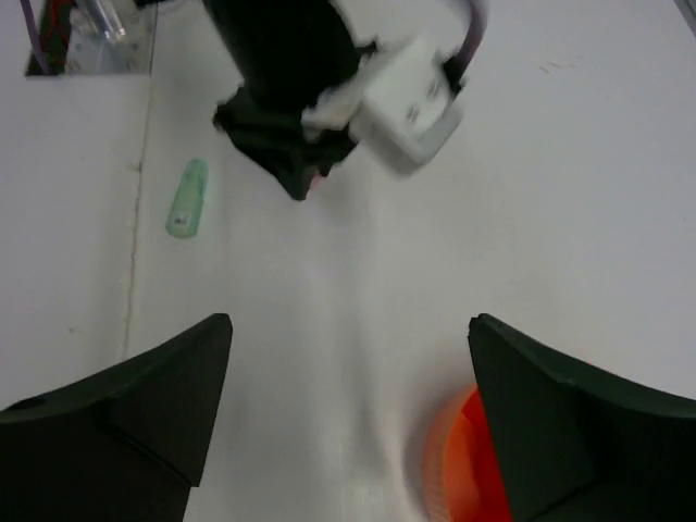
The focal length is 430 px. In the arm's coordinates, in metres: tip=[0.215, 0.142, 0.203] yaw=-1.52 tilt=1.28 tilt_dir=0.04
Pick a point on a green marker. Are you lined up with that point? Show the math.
Green marker: pixel (187, 207)
Where the gripper would land if lowered straight down: (336, 403)
Gap right in the picture ≈ -0.143 m
Gap up in the picture ≈ 0.176 m
Picture right, in the arm's axes = (cos(yaw), sin(yaw)) = (cos(-1.52), sin(-1.52)) = (0.051, -0.999)
Picture up, in the arm's axes = (-sin(yaw), cos(yaw)) = (0.999, 0.051)
Move = gap right · picture right + gap up · picture up = -0.143 · (0.051, -0.999) + 0.176 · (0.999, 0.051) = (0.169, 0.152) m
Goal = tip + move = (0.215, 0.142) + (0.169, 0.152) = (0.384, 0.294) m
Distance to move = √(0.169² + 0.152²) = 0.227 m
Lined up (within 0.02 m)? 0.227 ≥ 0.02, so no
